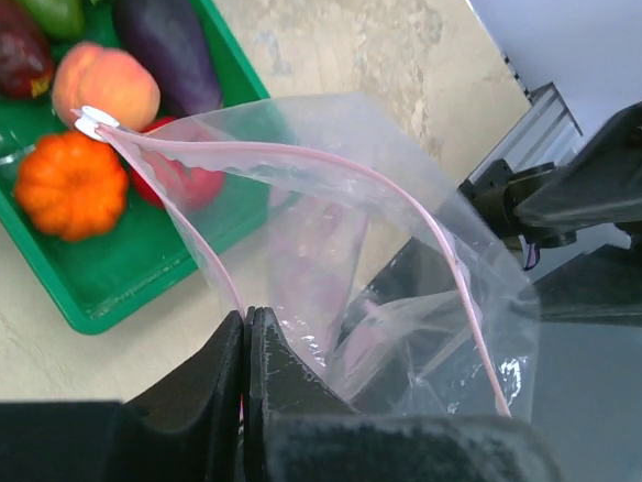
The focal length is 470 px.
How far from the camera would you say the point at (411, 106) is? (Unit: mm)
Estimated at 612 millimeters.

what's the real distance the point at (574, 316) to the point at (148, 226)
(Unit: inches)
Best guess: 13.4 inches.

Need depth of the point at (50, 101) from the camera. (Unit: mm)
Approximately 382 millimeters.

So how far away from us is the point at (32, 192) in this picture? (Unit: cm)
31.6 centimeters or so.

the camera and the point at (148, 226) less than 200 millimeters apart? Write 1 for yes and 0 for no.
0

